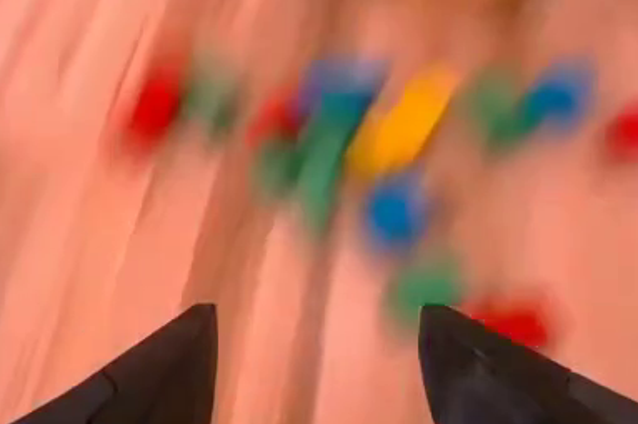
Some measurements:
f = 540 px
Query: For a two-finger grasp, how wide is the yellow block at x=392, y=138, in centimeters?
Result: roughly 3.0 cm
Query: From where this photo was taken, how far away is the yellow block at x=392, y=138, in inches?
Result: roughly 13.8 in
